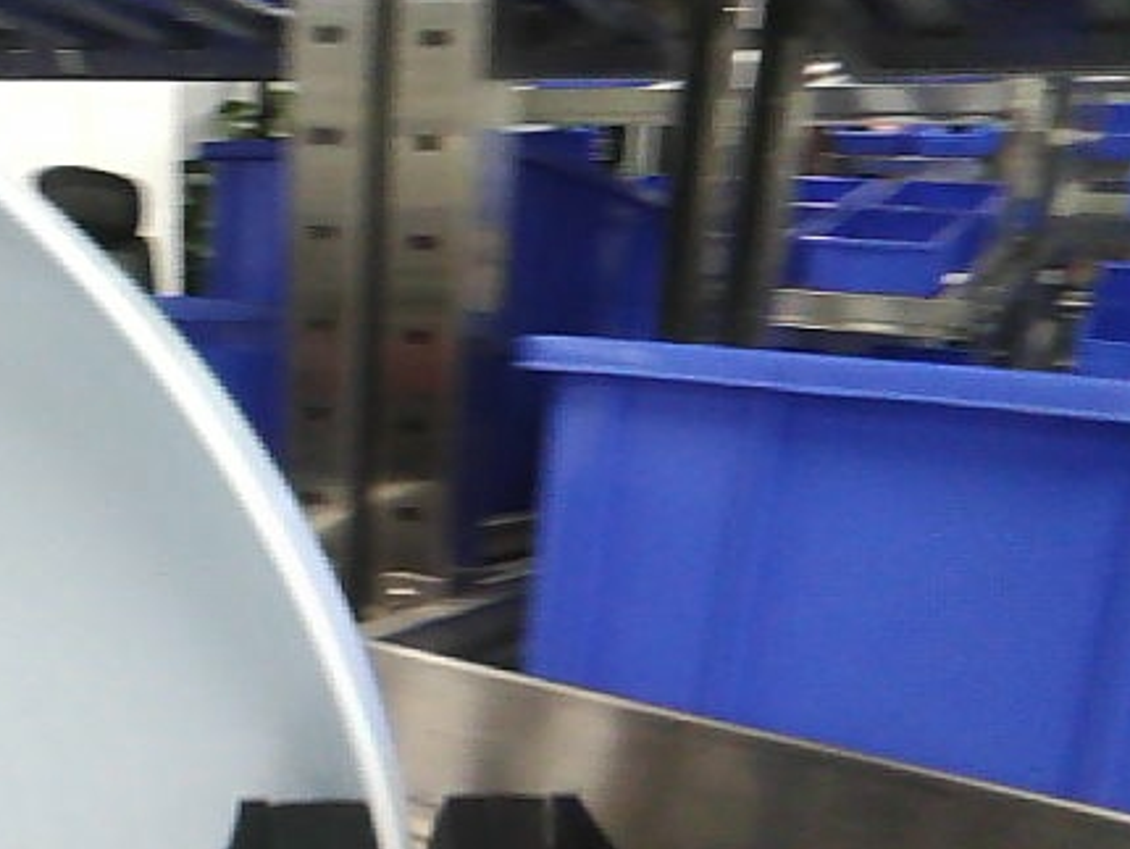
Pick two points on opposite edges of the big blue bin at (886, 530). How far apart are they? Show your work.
Physical size ≈ 15.1 cm
Endpoints: (867, 749), (902, 364)
Size in pixels = √((902 - 867)² + (749 - 364)²) = 387 px
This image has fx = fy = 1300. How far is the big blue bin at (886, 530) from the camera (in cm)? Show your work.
Depth = focal length × physical size / size in pixels = 1300 × 15.1 / 387 = 50.7 cm
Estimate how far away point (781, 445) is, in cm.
51.7
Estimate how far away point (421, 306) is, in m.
0.689
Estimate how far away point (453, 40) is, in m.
0.638
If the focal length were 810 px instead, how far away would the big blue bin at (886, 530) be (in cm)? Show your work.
Depth = focal length × physical size / size in pixels = 810 × 15.1 / 387 = 31.6 cm
